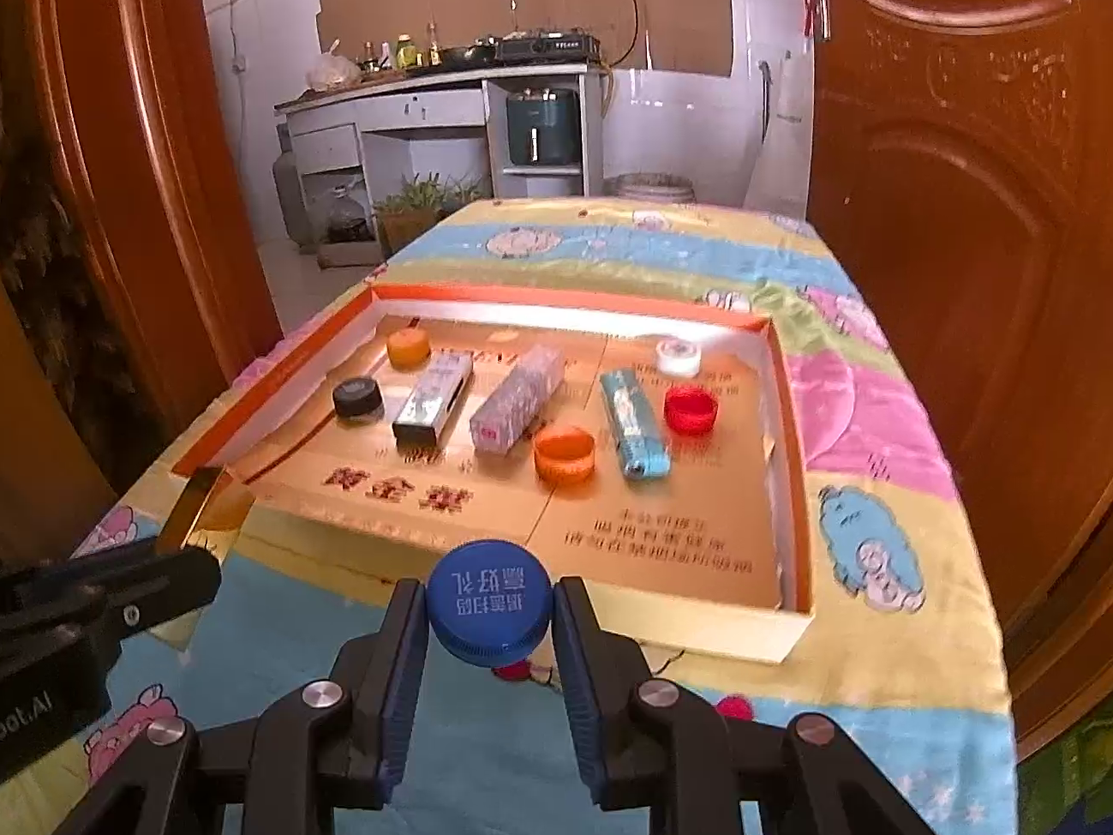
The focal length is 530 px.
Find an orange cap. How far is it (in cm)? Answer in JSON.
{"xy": [562, 448], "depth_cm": 26.0}
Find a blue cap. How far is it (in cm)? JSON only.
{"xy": [490, 591], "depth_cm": 11.6}
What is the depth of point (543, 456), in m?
0.259
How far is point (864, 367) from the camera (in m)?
0.304
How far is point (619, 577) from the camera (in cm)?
19.2
